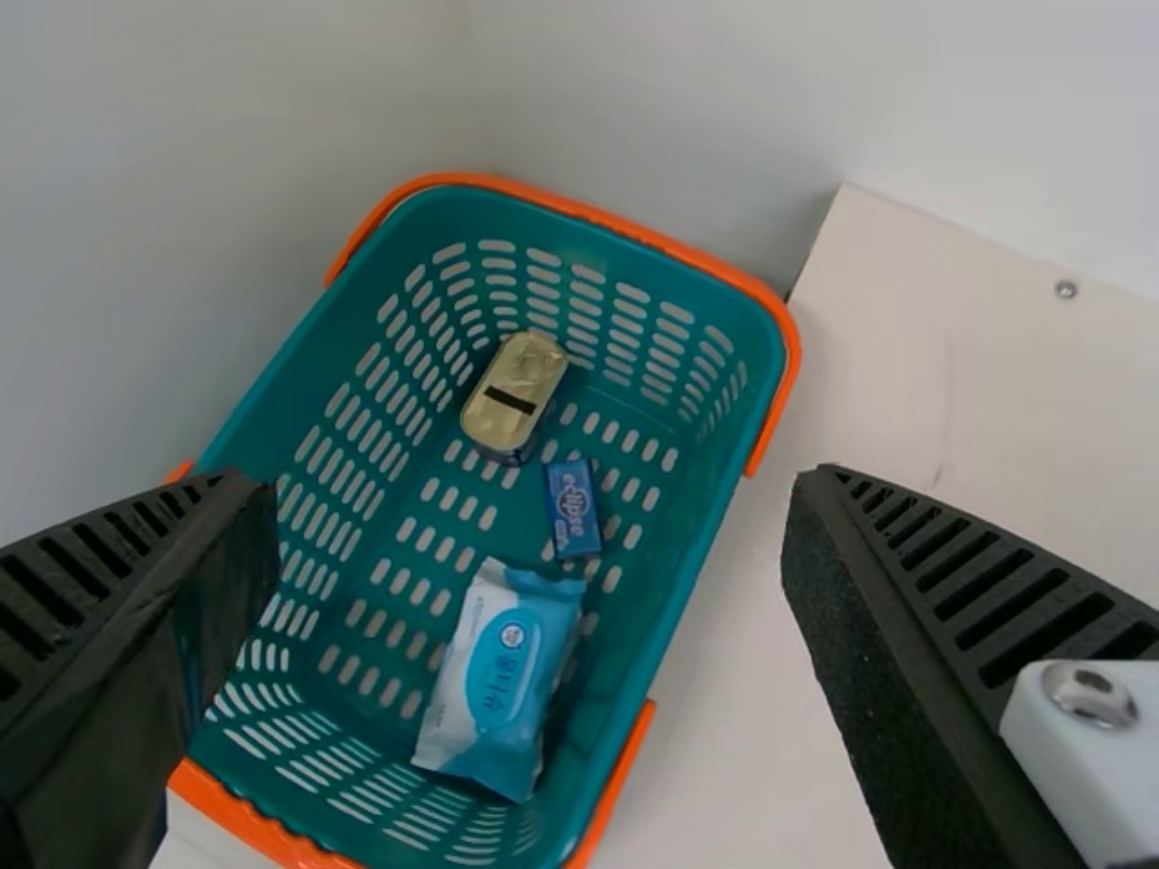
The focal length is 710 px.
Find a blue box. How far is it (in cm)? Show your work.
Pixel: (571, 509)
Edge pixels: (565, 460), (578, 555)
Size in the image = sqrt((578 - 565)**2 + (555 - 460)**2) = 96 px
Actual size ~ 7.6 cm
Distance = focal length * actual size / size in the image = 710 * 7.6 / 96 = 56.2 cm
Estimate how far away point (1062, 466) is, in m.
0.437
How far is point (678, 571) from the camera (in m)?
0.353
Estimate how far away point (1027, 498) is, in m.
0.429
